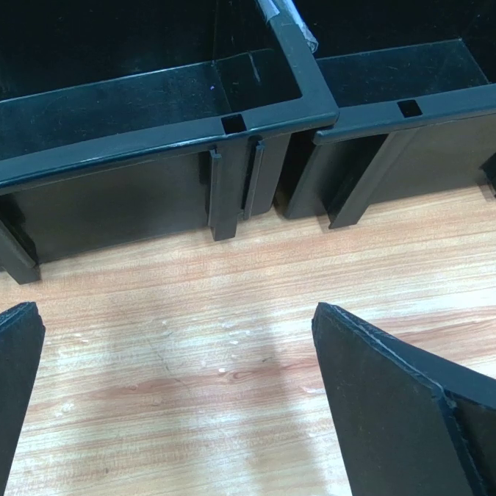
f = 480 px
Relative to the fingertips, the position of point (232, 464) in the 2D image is lower.
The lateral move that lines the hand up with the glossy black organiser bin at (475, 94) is 11.1 cm to the right.
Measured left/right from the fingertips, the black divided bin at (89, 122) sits 4.7 cm to the left.
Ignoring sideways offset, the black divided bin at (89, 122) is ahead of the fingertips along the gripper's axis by 13.3 cm.
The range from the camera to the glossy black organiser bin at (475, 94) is 17.6 cm.
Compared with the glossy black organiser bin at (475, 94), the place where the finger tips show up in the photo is lower.
